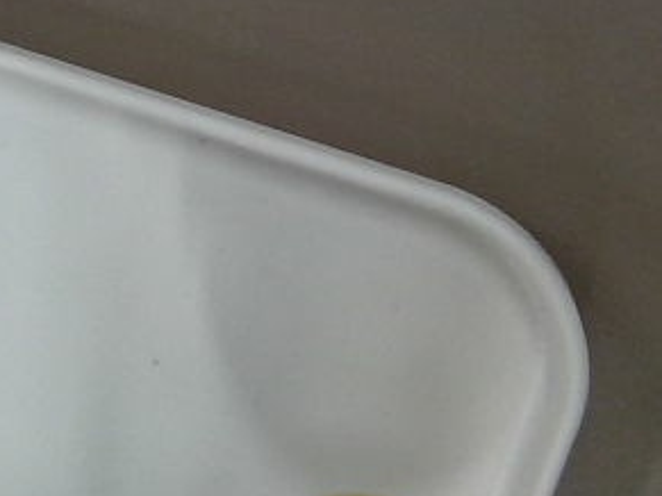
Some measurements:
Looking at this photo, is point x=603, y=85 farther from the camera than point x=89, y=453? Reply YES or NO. NO
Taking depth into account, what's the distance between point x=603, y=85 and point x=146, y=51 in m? The segment joining point x=603, y=85 and point x=146, y=51 has a length of 0.087 m.
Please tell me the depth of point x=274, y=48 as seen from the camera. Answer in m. From the lens, point x=274, y=48 is about 0.195 m away.
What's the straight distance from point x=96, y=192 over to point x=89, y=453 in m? The direct distance between point x=96, y=192 and point x=89, y=453 works out to 0.066 m.
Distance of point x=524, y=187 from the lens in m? The range from the camera to point x=524, y=187 is 0.192 m.
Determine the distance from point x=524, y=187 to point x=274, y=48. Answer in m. The Euclidean distance from point x=524, y=187 to point x=274, y=48 measures 0.053 m.
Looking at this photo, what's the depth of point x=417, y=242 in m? Measured from the camera, point x=417, y=242 is 0.199 m away.
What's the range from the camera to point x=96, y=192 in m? The camera's distance to point x=96, y=192 comes out to 0.218 m.
